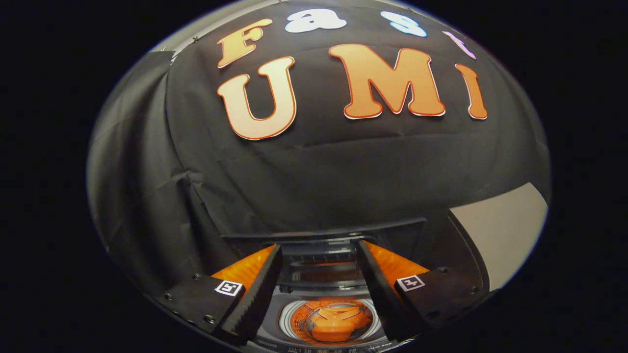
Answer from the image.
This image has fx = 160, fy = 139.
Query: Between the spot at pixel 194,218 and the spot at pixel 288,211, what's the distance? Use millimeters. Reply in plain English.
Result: My estimate is 475 mm.
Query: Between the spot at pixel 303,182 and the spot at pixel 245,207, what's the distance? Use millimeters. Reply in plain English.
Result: My estimate is 338 mm.
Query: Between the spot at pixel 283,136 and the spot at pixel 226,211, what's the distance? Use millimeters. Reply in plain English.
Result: My estimate is 493 mm.
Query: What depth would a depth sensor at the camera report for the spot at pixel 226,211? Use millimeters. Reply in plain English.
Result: Looks like 645 mm.
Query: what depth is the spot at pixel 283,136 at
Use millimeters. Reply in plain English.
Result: I'd say 476 mm.
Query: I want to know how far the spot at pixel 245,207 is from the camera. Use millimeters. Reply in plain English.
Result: 662 mm from the camera.
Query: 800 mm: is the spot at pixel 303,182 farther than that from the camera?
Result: No.
